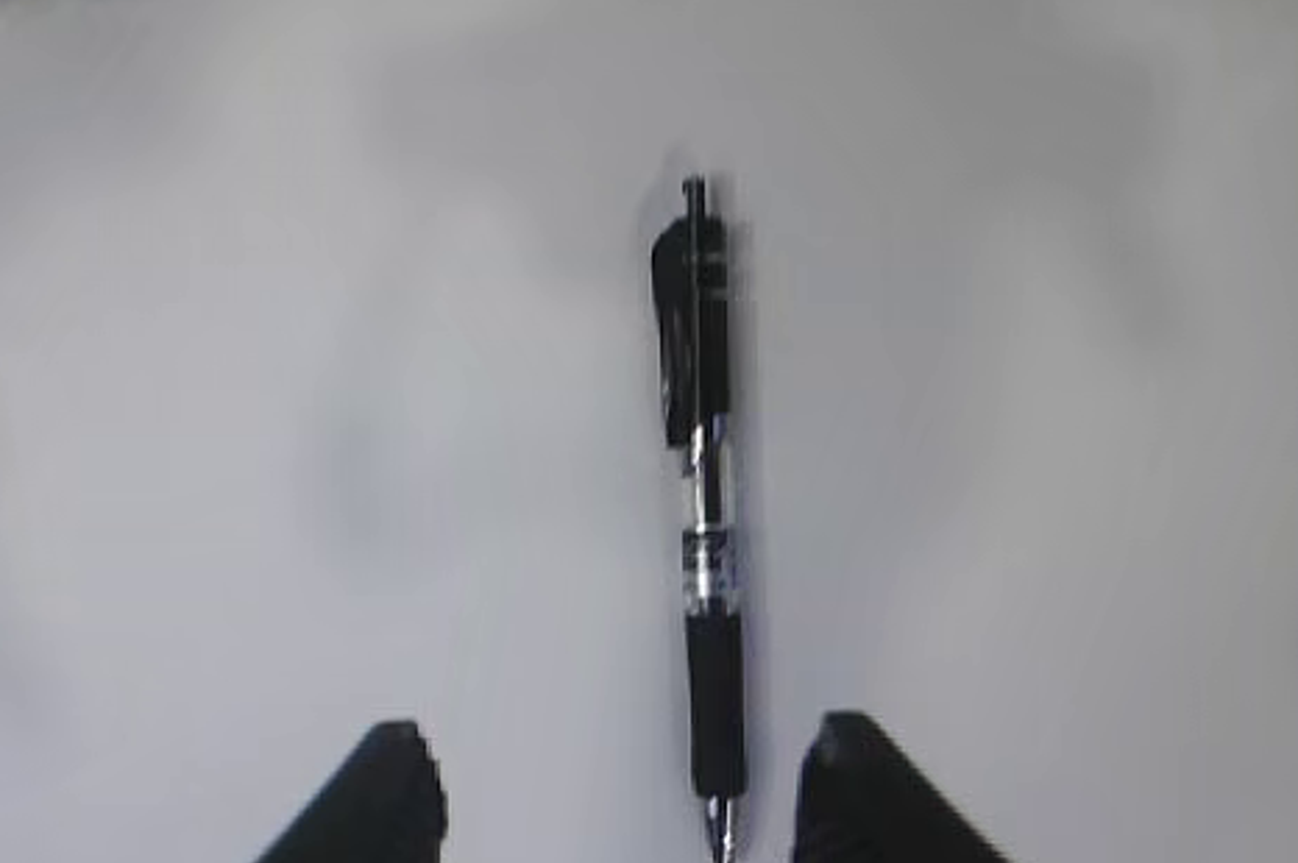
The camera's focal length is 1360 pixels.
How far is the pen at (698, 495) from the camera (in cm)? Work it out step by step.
Actual span: about 14.2 cm
Endpoints: (687, 182), (711, 852)
Span in the image = sqrt((711 - 687)^2 + (852 - 182)^2) = 670 px
Distance = focal length * actual span / span in the image = 1360 * 14.2 / 670 = 28.8 cm
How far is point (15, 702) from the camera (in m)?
0.31
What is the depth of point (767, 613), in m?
0.29
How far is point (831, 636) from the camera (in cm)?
28.9
